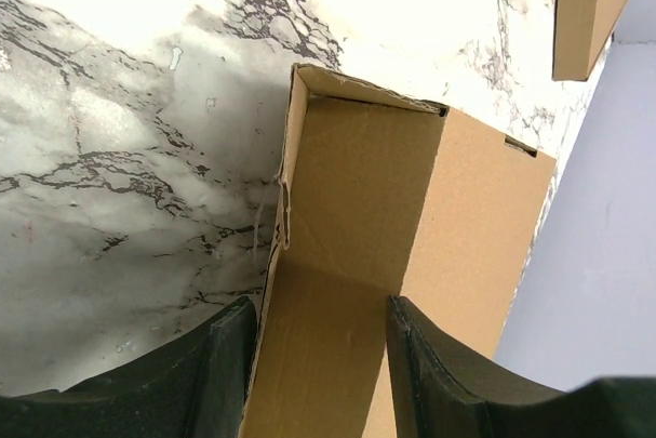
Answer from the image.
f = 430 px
* **jaw tip to the cardboard at pixel (409, 198) distance:** 4.8 centimetres
